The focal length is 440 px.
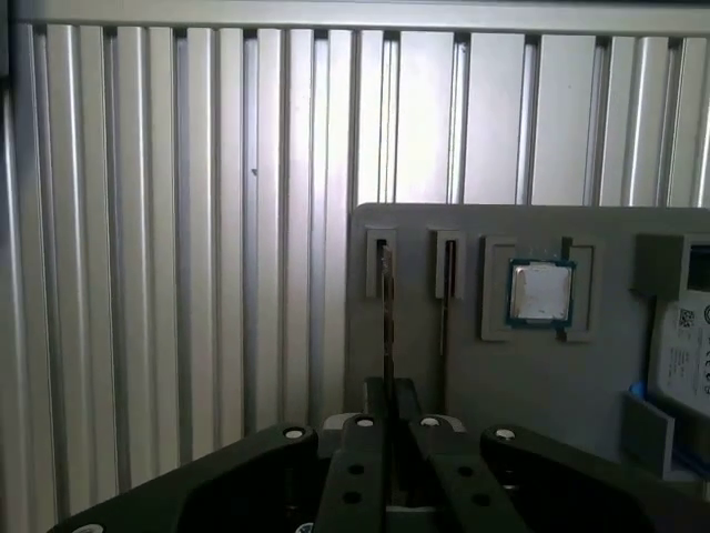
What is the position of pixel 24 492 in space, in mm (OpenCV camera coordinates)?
(-208, 139, 273)

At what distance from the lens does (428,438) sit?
104 millimetres

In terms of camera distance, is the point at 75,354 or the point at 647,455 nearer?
the point at 647,455

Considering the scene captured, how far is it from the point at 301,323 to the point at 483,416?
12.0 cm

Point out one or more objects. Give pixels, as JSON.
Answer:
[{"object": "ram", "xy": [385, 318]}]

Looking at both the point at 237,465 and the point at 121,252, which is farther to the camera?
the point at 121,252

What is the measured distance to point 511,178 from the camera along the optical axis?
0.249 meters

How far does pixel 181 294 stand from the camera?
0.849 ft

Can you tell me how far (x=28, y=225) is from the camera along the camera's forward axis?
255mm

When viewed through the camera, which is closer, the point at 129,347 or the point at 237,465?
the point at 237,465

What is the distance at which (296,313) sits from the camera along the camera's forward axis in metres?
0.259

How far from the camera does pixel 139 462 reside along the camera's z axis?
26.9 cm

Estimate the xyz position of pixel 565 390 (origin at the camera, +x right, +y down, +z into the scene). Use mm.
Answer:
(122, 69, 254)

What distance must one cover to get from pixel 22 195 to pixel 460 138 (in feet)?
0.841

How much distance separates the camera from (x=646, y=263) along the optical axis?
0.234 metres

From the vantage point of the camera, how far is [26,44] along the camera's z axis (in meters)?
0.245

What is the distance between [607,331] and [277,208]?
0.202m

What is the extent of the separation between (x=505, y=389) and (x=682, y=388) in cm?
8.7
